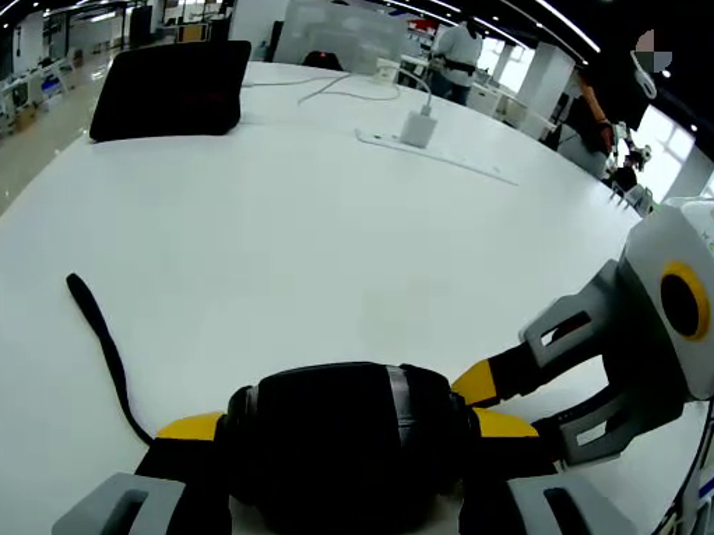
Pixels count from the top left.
- Give the depth of the black strap @ (104, 344) relative to the camera. (in inches) Just the number.
= 5.1
- Give the depth of pixel (484, 257) relative to the camera. (in inches) Just the number.
= 11.3
- Give the depth of pixel (562, 401) relative to the camera. (in inches) Just the number.
= 7.3
